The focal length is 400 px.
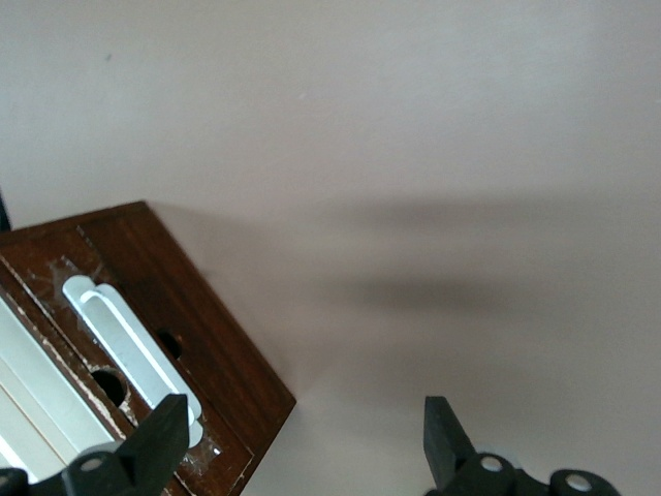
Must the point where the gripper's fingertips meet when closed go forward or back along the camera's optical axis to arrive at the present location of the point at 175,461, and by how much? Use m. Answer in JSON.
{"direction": "back", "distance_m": 0.028}

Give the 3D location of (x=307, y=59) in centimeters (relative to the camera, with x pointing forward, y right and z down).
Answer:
(42.1, -2.8, -20.5)

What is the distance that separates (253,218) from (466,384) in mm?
335

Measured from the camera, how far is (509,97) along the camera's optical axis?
0.377 meters

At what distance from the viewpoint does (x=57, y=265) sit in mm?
395

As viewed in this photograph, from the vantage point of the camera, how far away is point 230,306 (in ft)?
1.840

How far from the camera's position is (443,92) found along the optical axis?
0.392 metres

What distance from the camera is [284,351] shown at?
0.559 m

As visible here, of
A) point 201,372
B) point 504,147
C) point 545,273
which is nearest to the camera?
point 504,147

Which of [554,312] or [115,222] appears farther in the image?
[115,222]

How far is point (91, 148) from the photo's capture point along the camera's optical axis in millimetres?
541

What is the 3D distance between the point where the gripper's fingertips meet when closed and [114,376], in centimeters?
31.0

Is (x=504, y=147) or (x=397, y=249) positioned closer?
(x=504, y=147)

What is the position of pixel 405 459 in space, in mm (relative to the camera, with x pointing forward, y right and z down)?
(558, 101, 288)

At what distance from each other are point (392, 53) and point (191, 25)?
231 mm

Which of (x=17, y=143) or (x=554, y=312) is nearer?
(x=554, y=312)

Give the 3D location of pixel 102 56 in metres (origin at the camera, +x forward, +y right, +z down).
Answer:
(0.490, -0.284, -0.243)

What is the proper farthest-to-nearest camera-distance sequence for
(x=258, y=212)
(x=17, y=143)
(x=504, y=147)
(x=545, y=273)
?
1. (x=17, y=143)
2. (x=258, y=212)
3. (x=545, y=273)
4. (x=504, y=147)

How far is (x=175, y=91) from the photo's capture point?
47.8 cm

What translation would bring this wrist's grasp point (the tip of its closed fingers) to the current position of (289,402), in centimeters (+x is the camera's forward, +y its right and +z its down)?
(39.2, -4.9, 15.4)

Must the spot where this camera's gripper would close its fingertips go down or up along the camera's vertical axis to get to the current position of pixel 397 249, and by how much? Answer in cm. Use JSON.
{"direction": "up", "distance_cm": 5.7}

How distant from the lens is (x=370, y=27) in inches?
15.47

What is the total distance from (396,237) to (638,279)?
24.5 cm

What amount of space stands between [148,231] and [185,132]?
13.4cm

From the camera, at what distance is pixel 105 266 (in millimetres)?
436

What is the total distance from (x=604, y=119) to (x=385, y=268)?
0.257 metres

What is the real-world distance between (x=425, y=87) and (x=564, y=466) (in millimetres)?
473
